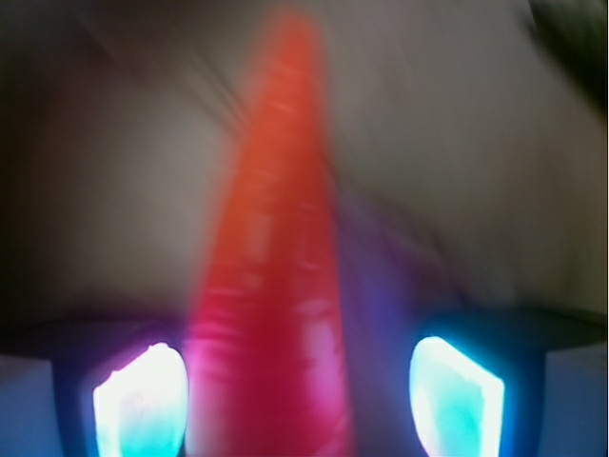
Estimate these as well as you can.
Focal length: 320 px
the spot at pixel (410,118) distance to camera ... 7.8cm
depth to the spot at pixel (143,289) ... 8.0cm
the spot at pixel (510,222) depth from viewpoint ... 8.1cm
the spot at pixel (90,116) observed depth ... 7.7cm
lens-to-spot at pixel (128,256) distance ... 8.0cm
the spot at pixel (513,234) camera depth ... 8.2cm
